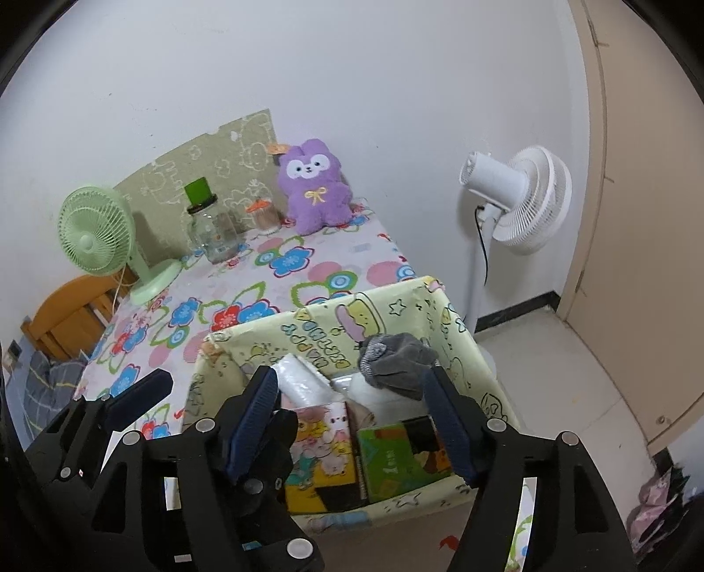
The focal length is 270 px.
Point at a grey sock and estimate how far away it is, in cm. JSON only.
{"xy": [396, 357], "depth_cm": 17.7}
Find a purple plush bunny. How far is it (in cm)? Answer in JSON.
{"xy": [314, 188], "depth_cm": 50.5}
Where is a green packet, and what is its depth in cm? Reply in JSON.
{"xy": [396, 457], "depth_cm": 14.6}
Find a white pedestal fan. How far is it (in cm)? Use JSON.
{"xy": [519, 198], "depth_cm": 50.5}
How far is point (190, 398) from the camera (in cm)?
15.7
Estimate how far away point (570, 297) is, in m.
0.949
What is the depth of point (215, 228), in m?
0.500
